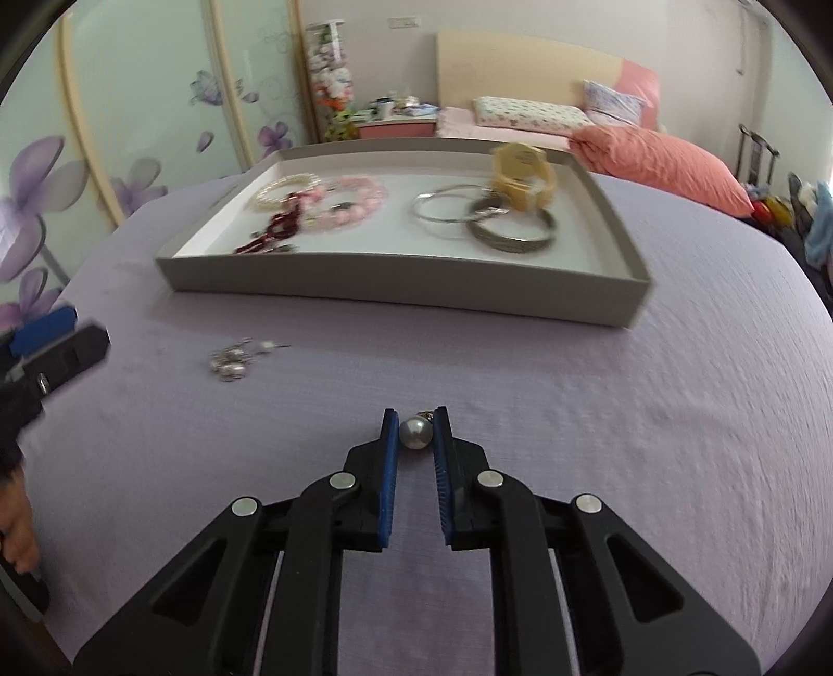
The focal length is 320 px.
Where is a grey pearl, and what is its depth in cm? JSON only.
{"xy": [415, 432], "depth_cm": 11.8}
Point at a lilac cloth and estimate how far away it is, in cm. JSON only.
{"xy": [672, 426], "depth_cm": 11.5}
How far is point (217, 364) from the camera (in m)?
0.153
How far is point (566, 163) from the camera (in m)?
0.259
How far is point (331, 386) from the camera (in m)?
0.144
